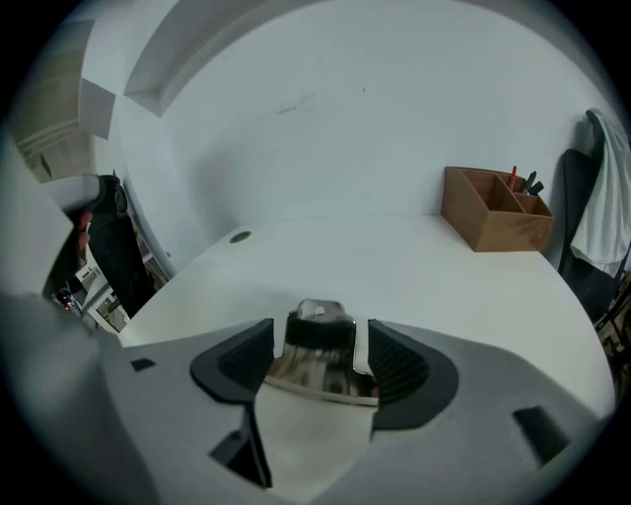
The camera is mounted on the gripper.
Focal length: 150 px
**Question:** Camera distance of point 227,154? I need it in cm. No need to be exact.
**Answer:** The camera is separated from point 227,154 by 37 cm.

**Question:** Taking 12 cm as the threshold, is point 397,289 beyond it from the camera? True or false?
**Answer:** true

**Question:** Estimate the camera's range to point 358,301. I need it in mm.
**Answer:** From the lens, point 358,301 is about 170 mm away.

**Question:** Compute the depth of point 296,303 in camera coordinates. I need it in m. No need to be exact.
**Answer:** Point 296,303 sits 0.19 m from the camera.

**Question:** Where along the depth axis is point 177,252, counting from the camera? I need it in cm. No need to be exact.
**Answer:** From the viewpoint of this photo, point 177,252 is 51 cm away.

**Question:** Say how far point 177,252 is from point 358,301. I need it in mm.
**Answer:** Straight-line distance, point 177,252 to point 358,301: 739 mm.

